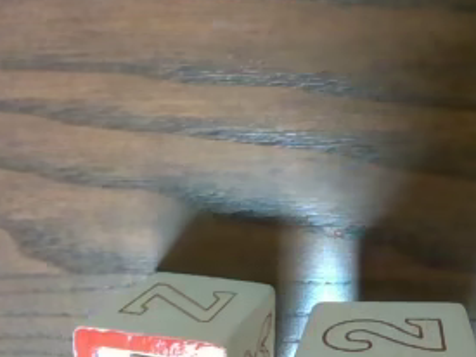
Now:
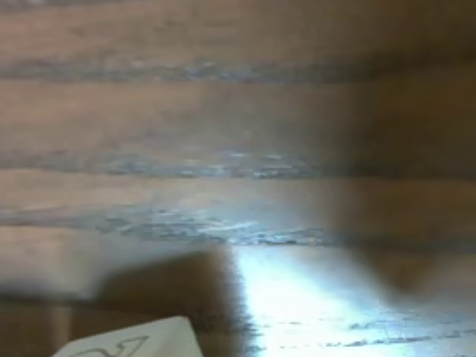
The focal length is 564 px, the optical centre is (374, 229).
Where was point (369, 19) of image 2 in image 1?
out of view
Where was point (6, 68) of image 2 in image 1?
out of view
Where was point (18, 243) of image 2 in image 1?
[262, 162]
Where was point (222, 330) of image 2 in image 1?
[448, 268]
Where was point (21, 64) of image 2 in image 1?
out of view
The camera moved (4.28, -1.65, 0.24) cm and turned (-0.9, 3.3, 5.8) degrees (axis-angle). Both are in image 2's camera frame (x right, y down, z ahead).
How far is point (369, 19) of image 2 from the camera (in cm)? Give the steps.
In image 1: out of view, so can't triangulate
Depth by eye ≈ 10.2 cm
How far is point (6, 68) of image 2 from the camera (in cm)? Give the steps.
In image 1: out of view, so can't triangulate
Depth by eye ≈ 10.8 cm
